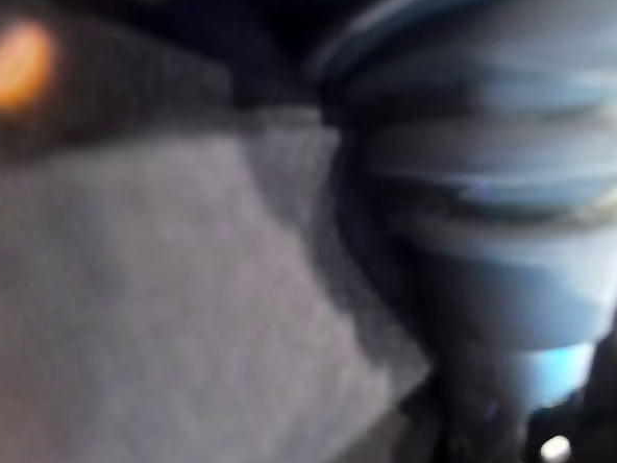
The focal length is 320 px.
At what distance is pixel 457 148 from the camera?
2.47 inches

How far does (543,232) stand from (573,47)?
0.103ft

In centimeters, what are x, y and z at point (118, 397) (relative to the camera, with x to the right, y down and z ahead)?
(-4.4, 3.9, 7.4)

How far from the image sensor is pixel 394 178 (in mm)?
70

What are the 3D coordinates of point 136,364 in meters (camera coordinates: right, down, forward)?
(-0.041, 0.032, 0.076)

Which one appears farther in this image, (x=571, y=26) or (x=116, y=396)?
(x=116, y=396)

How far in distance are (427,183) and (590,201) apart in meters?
0.030

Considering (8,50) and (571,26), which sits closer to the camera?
(571,26)

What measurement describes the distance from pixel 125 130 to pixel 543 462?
0.132m

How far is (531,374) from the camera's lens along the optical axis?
75mm

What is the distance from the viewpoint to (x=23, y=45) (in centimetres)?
9.2

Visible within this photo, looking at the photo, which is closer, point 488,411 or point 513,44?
point 513,44

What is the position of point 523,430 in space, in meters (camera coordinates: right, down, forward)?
(0.054, 0.050, 0.079)

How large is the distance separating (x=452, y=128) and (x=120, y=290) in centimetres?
7.9

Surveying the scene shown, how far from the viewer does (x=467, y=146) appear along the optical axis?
2.45 inches

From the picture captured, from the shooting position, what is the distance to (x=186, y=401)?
0.080 metres

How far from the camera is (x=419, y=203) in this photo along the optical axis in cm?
6.8

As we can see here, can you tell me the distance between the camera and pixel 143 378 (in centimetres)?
7.6

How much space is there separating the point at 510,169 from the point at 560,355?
45 mm

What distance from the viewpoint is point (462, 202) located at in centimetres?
6.4

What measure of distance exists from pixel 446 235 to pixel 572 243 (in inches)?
0.92
